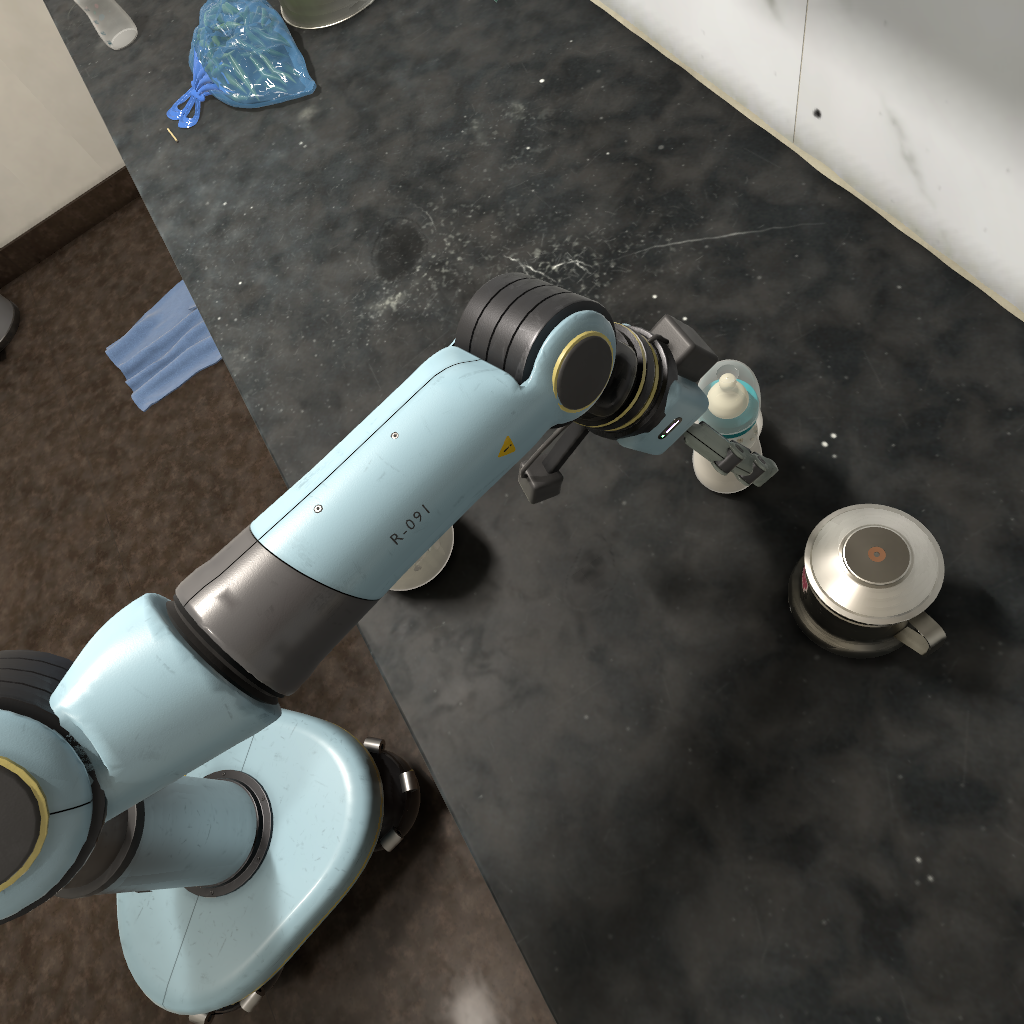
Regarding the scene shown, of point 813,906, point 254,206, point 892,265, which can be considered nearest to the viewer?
point 813,906

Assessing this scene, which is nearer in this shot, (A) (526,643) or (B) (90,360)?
(A) (526,643)

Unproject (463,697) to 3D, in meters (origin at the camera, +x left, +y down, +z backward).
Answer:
(0.040, 0.154, -0.614)

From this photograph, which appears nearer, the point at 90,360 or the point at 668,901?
the point at 668,901

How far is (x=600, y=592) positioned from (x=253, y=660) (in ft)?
1.163

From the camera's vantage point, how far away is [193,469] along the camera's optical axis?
1.928 meters

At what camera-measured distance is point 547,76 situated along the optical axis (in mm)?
890

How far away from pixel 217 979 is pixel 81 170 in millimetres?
2327

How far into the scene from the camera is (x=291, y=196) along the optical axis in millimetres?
923

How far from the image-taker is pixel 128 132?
107.2 centimetres

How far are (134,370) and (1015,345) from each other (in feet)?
7.012

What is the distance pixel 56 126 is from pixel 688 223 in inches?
89.81

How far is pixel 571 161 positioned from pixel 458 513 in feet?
2.006

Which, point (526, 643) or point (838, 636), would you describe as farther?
point (526, 643)

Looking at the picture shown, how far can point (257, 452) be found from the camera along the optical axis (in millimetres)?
1896

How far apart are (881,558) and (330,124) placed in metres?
0.863

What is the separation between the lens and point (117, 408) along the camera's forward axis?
2.089m

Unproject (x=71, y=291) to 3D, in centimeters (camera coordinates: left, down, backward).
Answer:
(140.0, -70.1, -235.1)

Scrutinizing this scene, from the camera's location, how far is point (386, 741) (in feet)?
4.949

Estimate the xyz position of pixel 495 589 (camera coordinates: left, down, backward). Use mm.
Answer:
(14, 68, -645)

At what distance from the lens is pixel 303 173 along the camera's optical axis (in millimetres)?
935

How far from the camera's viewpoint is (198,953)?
118.0cm

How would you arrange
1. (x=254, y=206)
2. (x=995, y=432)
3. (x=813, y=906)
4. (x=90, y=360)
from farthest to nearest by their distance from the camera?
(x=90, y=360) > (x=254, y=206) > (x=995, y=432) > (x=813, y=906)
